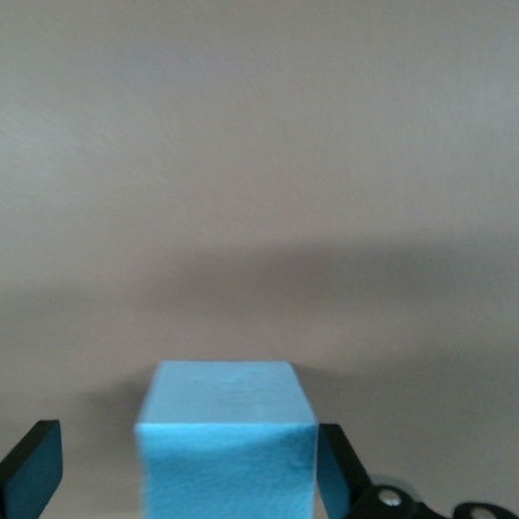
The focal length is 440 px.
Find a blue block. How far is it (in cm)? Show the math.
Position in the image: (226, 431)
Opposite edges: (139, 452), (315, 452)
Span in pixels = 315 - 139 = 176 px
True span ~ 5.8 cm
Depth = focal length * true span / span in pixels = 440 * 5.8 / 176 = 14.5 cm
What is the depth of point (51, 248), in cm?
19.5
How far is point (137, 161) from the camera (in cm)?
19.1
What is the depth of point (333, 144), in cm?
19.1
